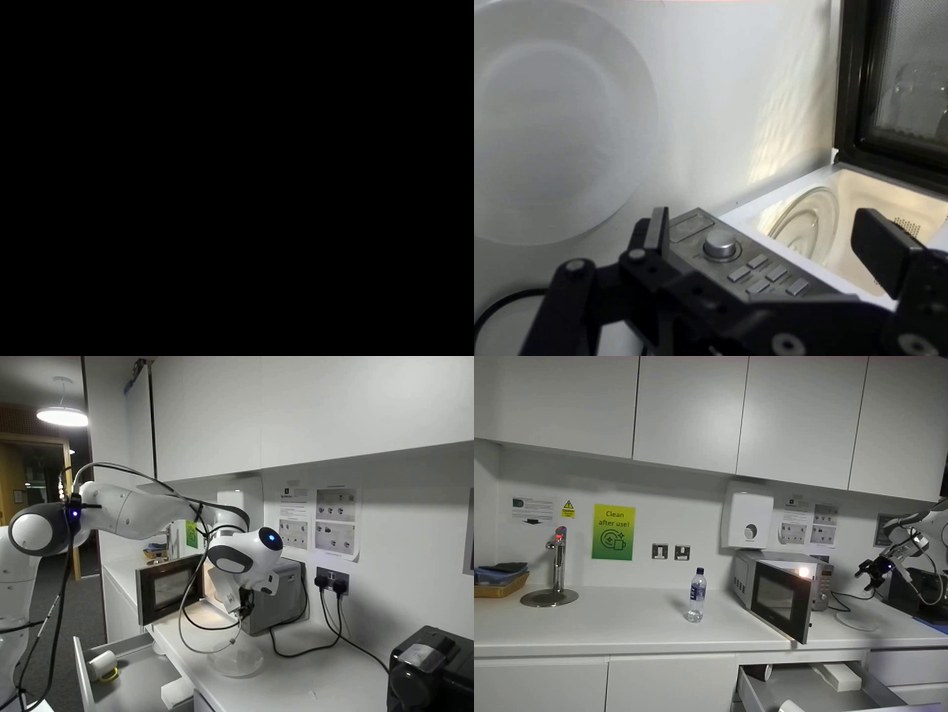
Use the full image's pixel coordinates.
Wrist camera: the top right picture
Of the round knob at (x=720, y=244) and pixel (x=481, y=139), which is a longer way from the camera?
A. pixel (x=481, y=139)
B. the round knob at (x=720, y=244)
B
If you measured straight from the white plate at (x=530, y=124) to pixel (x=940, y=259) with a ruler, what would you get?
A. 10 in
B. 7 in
A
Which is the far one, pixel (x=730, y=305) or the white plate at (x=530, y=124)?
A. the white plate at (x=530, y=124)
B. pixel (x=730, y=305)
A
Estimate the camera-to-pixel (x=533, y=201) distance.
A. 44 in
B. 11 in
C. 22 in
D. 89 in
B
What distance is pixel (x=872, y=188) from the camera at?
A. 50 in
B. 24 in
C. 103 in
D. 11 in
B
